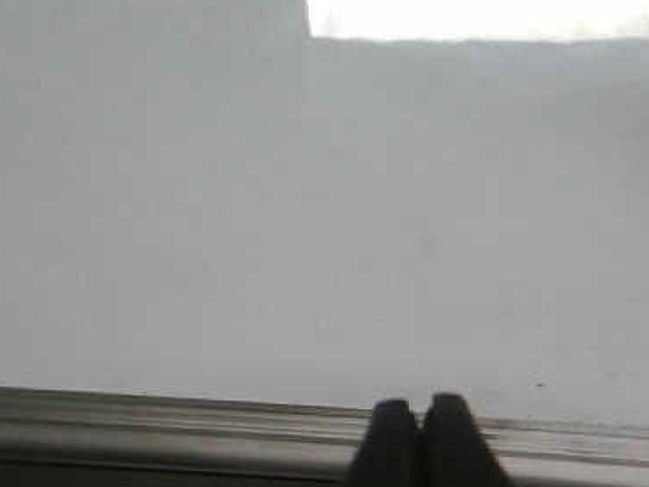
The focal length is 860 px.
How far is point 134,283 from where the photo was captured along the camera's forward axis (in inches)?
11.78

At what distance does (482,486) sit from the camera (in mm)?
87

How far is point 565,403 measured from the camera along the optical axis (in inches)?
10.51

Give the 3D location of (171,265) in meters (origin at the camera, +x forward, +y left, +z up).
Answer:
(0.298, 0.051, -0.007)

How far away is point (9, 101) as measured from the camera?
1.056 ft

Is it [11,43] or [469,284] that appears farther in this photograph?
[11,43]

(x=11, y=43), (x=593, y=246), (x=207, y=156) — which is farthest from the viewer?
(x=11, y=43)

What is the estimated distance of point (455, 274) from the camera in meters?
0.282

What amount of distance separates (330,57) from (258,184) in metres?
0.052

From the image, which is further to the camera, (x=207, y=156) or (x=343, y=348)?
(x=207, y=156)

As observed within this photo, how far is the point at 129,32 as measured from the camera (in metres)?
0.321

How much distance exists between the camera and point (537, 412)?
10.55 inches

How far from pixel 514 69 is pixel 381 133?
51 mm

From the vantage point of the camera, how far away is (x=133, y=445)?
0.283m

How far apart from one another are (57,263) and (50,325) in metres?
0.021

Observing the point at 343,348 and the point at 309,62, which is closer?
the point at 343,348

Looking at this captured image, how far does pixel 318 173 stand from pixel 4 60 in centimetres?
12.3

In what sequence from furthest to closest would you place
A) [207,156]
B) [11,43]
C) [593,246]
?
[11,43], [207,156], [593,246]

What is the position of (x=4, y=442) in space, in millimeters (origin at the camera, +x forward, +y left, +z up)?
(291, 100, -63)

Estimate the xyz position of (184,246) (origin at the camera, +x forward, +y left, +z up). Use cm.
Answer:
(29.9, 4.7, -0.1)

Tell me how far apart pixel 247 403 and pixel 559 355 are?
0.101 meters

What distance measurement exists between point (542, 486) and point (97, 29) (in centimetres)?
22.1

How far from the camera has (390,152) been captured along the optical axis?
0.295 meters
